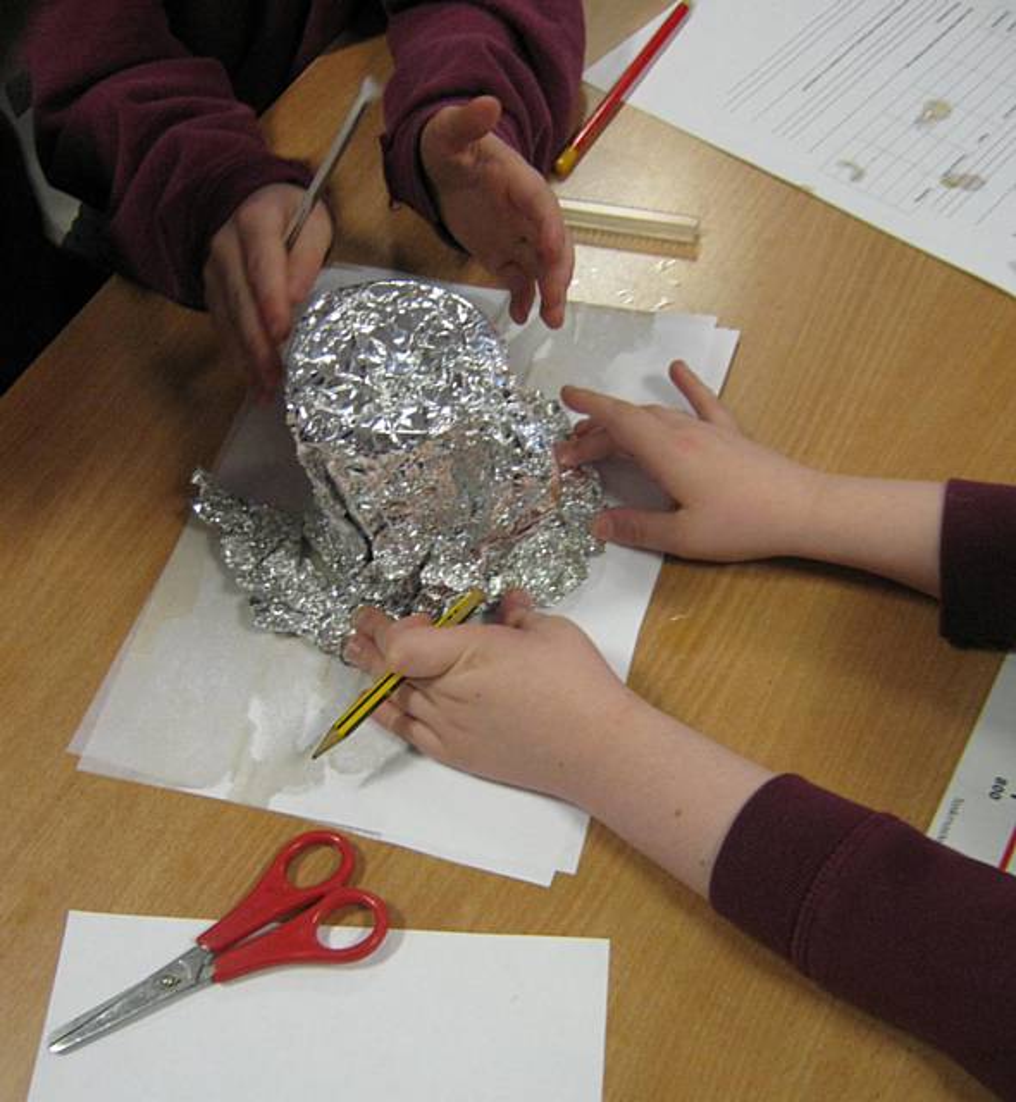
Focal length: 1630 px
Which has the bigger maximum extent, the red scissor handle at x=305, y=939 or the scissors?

the scissors

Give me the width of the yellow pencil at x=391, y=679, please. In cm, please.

~0.6 cm

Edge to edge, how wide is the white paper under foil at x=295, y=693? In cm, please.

~21.2 cm

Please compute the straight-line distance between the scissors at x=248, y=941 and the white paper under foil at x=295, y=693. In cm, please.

~10.1 cm

